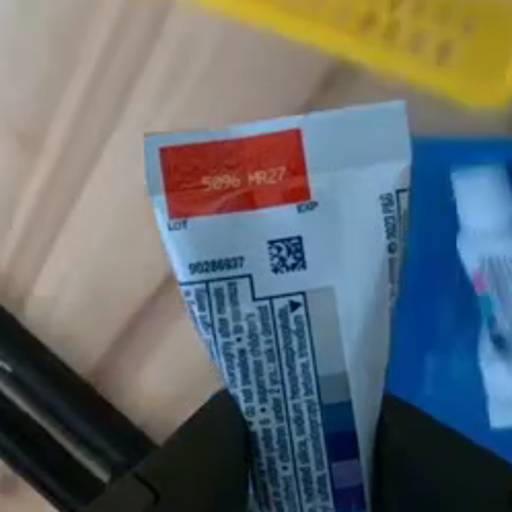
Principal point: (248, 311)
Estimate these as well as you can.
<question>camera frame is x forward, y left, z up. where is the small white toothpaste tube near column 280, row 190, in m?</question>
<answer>(0.087, -0.004, 0.016)</answer>
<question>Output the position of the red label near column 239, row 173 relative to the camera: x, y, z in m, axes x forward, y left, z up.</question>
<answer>(0.087, 0.001, 0.018)</answer>
